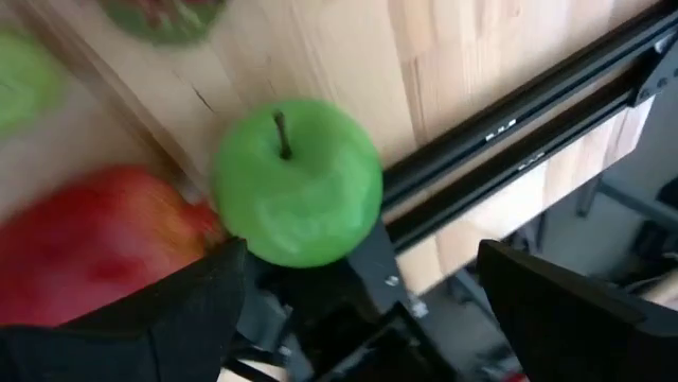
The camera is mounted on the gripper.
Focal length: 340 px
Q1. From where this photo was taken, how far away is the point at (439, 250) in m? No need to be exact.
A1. About 0.34 metres.

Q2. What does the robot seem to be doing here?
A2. It seems to be reaching among fruit on a wooden table, perhaps to pick one up.

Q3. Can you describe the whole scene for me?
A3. A wrist camera looks down at a light wooden surface with a shiny green apple near the middle and a red, pomegranate-like fruit to the left. Other blurry green and reddish items sit near the upper left, and black metal rails run along the wood on the right. Dark gripper fingers show at the bottom, with a grey floor beyond the table's edge.

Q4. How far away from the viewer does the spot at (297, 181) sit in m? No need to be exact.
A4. About 0.16 metres.

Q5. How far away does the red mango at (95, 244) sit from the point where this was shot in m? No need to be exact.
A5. About 0.14 metres.

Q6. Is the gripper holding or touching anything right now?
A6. Nothing clearly gripped; its jaws are open.

